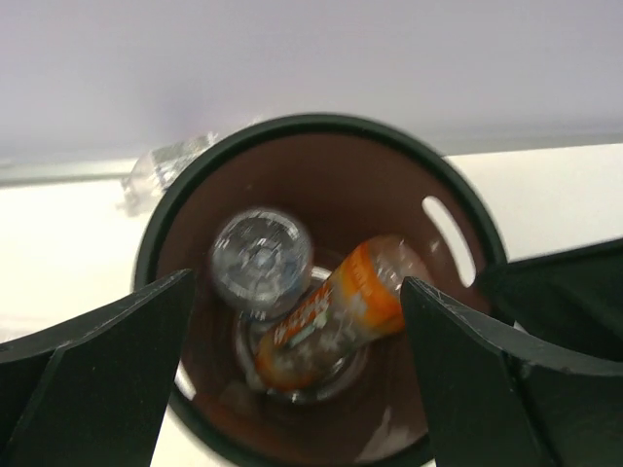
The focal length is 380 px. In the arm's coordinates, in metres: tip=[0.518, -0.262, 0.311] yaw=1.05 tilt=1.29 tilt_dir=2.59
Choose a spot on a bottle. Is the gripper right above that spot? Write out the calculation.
Bottle: at (353, 310)
Going straight down, the gripper lands at: (283, 343)
Offset right in the image ≈ 0.044 m
Offset up in the image ≈ 0.014 m
Image right, in the arm's axes = (cos(yaw), sin(yaw)) = (cos(1.05), sin(1.05)) = (0.498, 0.867)
Image up, in the arm's axes = (-sin(yaw), cos(yaw)) = (-0.867, 0.498)
Move = offset right × image right + offset up × image up = 0.044 × (0.498, 0.867) + 0.014 × (-0.867, 0.498) = (0.010, 0.045) m
New position = tip + move = (0.518, -0.262) + (0.010, 0.045) = (0.528, -0.217) m
Distance to move = √(0.010² + 0.045²) = 0.046 m
Lined up (within 0.02 m)? 0.046 ≥ 0.02, so no
